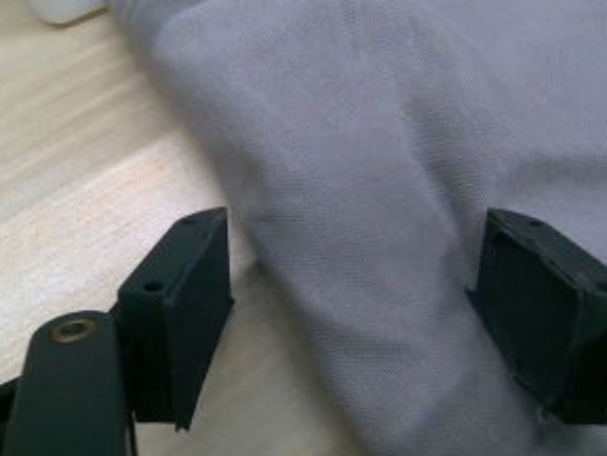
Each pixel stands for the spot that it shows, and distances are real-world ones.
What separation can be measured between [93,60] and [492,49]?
113 millimetres

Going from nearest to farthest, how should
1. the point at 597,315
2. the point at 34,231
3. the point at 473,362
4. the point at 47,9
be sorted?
the point at 597,315, the point at 473,362, the point at 34,231, the point at 47,9

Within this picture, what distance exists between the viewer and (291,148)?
0.088 m

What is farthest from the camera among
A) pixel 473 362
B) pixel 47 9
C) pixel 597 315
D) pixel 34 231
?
pixel 47 9

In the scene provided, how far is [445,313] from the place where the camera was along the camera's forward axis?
8.8cm

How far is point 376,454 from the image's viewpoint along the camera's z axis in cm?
7.9

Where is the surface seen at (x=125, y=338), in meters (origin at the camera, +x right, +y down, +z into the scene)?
(-0.025, 0.016, 0.066)

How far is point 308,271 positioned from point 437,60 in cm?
5.5

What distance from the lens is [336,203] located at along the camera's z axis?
0.088 m

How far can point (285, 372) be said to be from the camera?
10.1 cm

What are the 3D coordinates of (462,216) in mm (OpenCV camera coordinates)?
(33, -2, 95)

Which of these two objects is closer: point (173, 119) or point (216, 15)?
point (216, 15)

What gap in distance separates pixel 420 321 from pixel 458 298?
0.034 ft

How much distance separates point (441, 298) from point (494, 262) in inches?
0.48

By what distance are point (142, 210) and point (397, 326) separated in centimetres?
7.0

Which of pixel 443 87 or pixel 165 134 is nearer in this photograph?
pixel 443 87

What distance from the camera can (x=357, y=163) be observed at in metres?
0.092

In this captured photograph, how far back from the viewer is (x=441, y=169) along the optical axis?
0.096 meters

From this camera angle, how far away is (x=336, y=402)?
89mm

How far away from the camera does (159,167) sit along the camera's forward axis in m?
0.122

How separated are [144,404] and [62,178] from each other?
75mm

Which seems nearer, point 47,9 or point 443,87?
point 443,87

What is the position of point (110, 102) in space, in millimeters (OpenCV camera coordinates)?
(-54, -35, 130)
